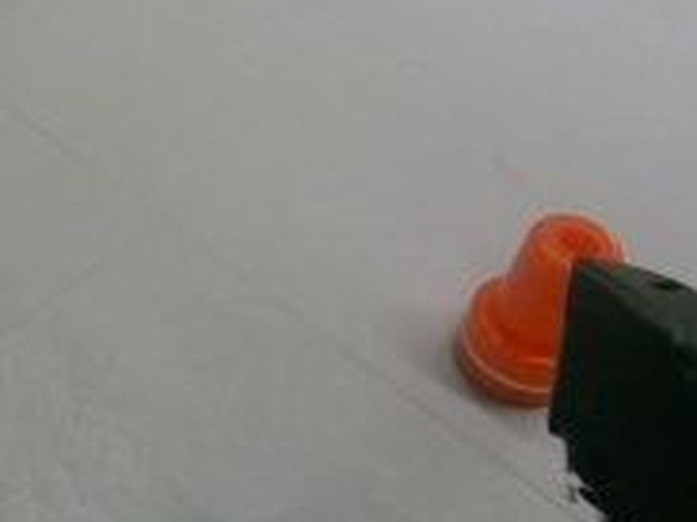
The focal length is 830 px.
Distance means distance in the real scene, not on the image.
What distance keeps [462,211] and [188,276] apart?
76mm

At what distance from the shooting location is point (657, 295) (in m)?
0.092

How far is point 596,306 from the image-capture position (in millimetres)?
95

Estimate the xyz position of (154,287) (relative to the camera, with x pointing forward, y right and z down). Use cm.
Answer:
(18.3, -4.4, 0.6)

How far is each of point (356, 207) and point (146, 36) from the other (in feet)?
0.305

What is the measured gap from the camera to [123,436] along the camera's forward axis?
0.511 feet

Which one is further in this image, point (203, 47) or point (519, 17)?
point (519, 17)

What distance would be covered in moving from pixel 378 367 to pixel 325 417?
0.060 feet

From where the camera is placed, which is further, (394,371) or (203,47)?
(203,47)

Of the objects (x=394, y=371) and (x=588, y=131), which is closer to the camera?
(x=394, y=371)

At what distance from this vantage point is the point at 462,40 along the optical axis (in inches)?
11.12

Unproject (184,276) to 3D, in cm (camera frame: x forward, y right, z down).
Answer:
(18.7, -3.8, 0.4)

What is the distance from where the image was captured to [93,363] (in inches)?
6.51

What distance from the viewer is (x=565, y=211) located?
0.759ft

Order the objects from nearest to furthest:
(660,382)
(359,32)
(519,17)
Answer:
(660,382) < (359,32) < (519,17)

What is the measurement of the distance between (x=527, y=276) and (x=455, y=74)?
11.7 cm

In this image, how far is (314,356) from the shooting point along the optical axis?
18.0 cm

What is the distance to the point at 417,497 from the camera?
6.37 inches

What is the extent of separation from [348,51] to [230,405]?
140 millimetres

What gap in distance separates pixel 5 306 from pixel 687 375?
0.137m

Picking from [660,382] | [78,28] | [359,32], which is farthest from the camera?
[359,32]

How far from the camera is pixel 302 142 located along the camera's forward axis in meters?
0.229

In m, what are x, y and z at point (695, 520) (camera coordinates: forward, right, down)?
(0.082, 0.031, 0.024)
